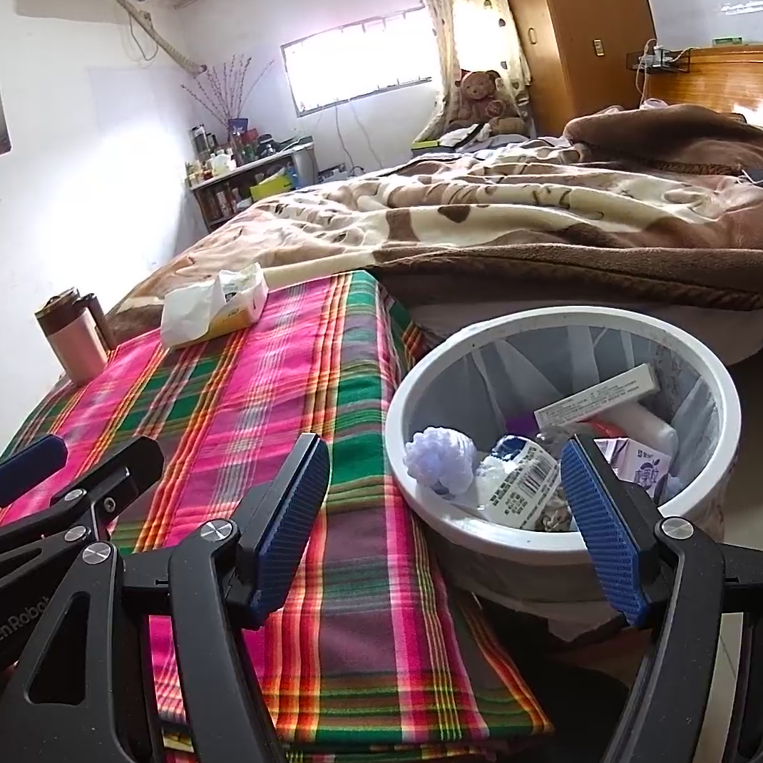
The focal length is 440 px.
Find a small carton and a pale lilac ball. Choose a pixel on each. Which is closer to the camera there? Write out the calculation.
Small carton: at (640, 459), depth ≈ 24.9 cm
Pale lilac ball: at (441, 459), depth ≈ 21.9 cm
Depths: 21.9 < 24.9
Answer: pale lilac ball
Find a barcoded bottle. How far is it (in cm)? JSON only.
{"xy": [519, 480], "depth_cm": 23.6}
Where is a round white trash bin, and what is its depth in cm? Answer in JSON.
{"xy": [565, 316], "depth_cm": 37.5}
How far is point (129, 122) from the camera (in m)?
1.671
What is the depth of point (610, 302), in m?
0.611
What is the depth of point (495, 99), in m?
2.393
